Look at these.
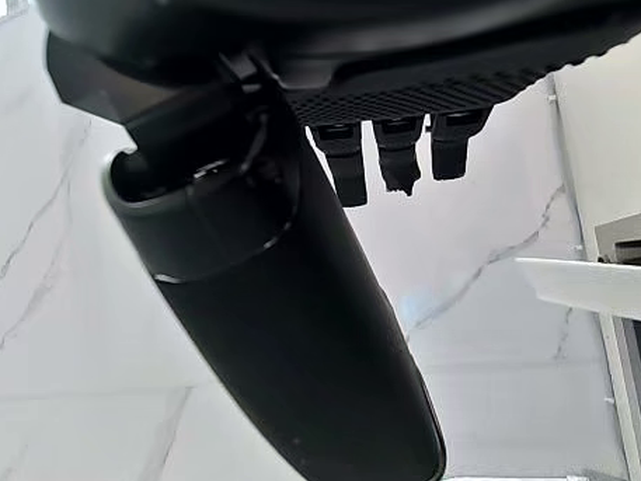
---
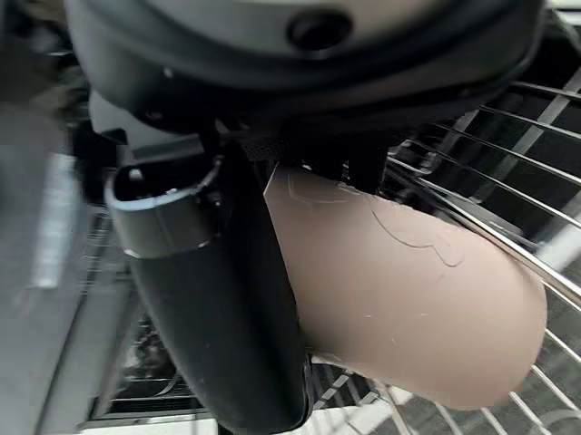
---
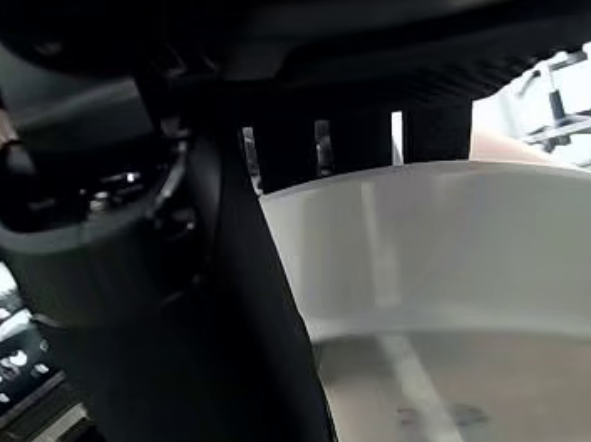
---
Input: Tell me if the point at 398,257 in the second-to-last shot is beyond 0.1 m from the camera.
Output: No
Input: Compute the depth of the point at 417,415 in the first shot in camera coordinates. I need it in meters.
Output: 0.076 m
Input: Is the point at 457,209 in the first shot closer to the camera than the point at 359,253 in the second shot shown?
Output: No
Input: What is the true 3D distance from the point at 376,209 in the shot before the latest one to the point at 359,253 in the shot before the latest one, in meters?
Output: 0.016 m
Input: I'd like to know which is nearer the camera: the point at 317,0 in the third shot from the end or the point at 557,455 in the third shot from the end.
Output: The point at 317,0 in the third shot from the end
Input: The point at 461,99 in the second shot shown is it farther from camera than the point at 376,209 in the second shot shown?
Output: No
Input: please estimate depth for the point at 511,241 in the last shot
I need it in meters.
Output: 0.094 m
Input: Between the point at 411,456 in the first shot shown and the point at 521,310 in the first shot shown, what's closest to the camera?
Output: The point at 411,456 in the first shot shown
